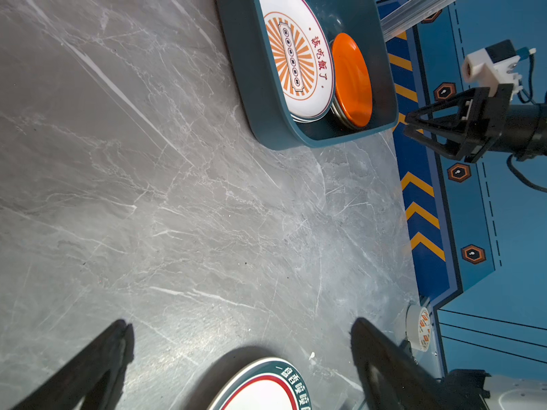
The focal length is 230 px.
1. how much do we shift the wrist sideways to center the fingers on the teal-rimmed plate at pixel (262, 386)
(1) 25 millimeters to the right
(2) 25 millimeters to the left
1
2. Looking at this wrist-camera photo, should the end effector go up or down to be pointed right at the teal-rimmed plate at pixel (262, 386)?
(1) up
(2) down
2
